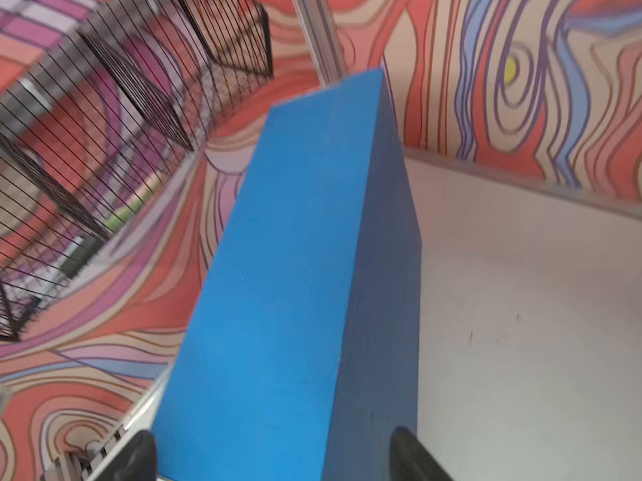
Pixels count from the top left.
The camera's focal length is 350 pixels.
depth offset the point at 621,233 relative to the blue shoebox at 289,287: 10.4 inches
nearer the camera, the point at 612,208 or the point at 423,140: the point at 612,208
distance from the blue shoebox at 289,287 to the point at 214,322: 2.0 inches
